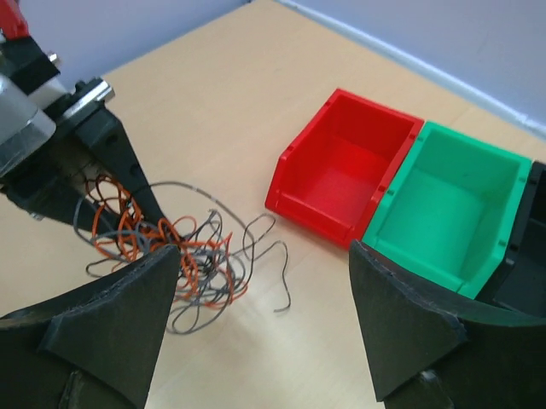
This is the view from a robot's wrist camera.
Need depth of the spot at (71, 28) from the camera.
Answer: 57.8 cm
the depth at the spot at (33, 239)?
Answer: 42.5 cm
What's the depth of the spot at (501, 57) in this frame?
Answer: 49.5 cm
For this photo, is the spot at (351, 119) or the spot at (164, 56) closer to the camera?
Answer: the spot at (351, 119)
